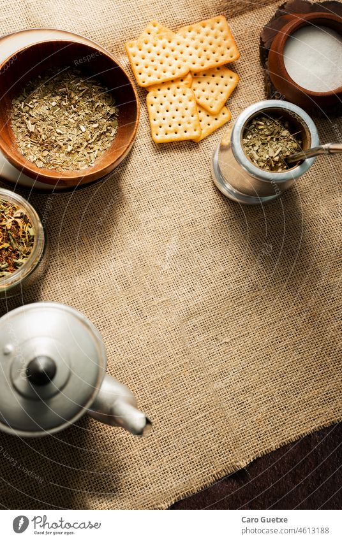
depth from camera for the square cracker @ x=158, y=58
That's 63.2 cm.
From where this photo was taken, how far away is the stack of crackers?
63.8 cm or so.
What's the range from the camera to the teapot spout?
Close to 51.6 cm.
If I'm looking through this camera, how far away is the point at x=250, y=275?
63.5 cm, roughly.
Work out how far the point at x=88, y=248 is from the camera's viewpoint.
Roughly 62.2 cm from the viewpoint.
